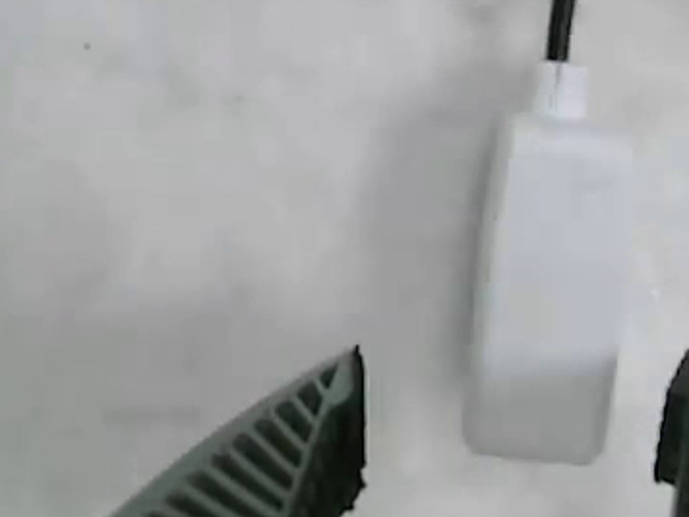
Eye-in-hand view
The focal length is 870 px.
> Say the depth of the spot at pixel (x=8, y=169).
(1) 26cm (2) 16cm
(2) 16cm
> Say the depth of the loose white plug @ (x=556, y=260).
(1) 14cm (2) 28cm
(1) 14cm
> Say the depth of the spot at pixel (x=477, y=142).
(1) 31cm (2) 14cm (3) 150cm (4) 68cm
(2) 14cm
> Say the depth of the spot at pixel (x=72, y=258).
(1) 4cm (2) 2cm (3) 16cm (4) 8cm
(3) 16cm
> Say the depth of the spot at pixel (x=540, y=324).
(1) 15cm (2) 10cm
(1) 15cm
